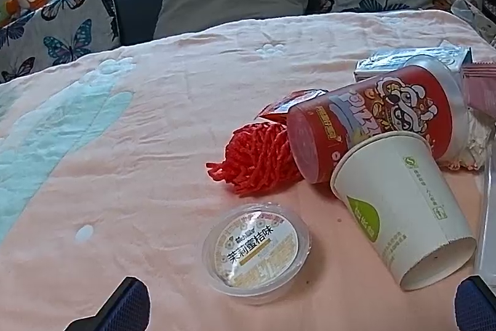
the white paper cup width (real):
5.7 cm
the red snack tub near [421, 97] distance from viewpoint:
25.0 cm
